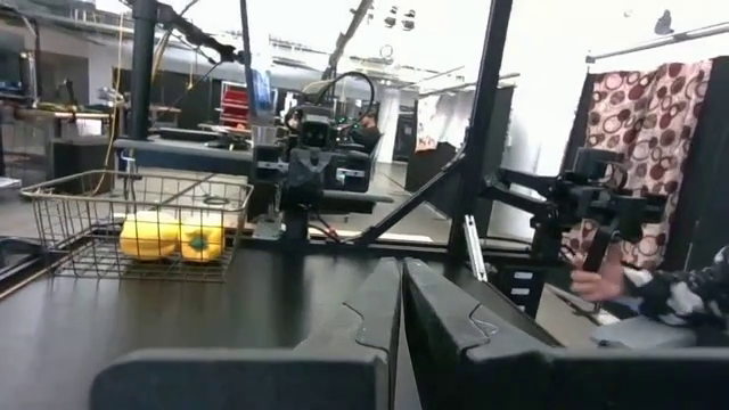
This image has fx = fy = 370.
Operator: what is distance of pixel (14, 263) to the camera
[centimetres]
Robot: about 49.5 centimetres
Operator: Which is the closer of the two, pixel (365, 183) or pixel (456, 206)?
Robot: pixel (365, 183)
Operator: Next: pixel (342, 248) or pixel (588, 316), which is closer to the camera?
Robot: pixel (342, 248)
Operator: How far is pixel (605, 227) from where the picture was taken (centimetres)?
Robot: about 68.8 centimetres
Operator: Give me the depth of pixel (3, 262). [centimetres]
Robot: about 50.0 centimetres
Operator: What's the 3D distance pixel (3, 262) to pixel (605, 227) (centimetres)?
Robot: about 96.4 centimetres
